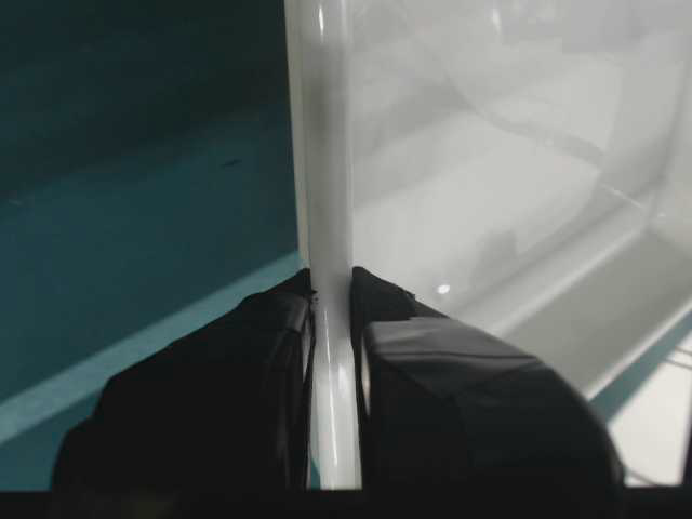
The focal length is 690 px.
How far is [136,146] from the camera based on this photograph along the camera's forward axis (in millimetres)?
191

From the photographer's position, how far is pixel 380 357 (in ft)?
0.365

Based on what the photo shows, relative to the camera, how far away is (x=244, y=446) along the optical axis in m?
0.087

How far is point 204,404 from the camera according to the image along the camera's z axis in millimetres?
88

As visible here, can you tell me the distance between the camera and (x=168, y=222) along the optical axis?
0.205 metres

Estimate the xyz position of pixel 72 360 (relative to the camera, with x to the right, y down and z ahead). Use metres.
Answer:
(-0.076, 0.031, 0.200)

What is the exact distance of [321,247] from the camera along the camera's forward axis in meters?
0.147

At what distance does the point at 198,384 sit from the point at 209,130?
0.126m

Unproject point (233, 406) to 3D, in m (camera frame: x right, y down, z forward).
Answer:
(-0.013, 0.019, 0.089)

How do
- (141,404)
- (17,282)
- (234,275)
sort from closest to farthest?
(141,404), (17,282), (234,275)

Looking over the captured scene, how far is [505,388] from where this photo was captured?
9.2cm

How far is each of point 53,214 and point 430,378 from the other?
128 millimetres

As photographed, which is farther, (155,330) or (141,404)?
(155,330)

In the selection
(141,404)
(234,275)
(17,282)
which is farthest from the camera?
(234,275)

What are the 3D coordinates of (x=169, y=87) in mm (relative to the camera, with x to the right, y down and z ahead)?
(-46, -47, 192)

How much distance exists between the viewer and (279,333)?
0.372ft

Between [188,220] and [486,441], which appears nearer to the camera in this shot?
[486,441]

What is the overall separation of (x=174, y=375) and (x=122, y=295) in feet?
0.386

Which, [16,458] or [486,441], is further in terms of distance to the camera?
[16,458]

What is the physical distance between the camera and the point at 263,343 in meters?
0.108

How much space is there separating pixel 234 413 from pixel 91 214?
11.9cm

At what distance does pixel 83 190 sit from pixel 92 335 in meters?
0.044
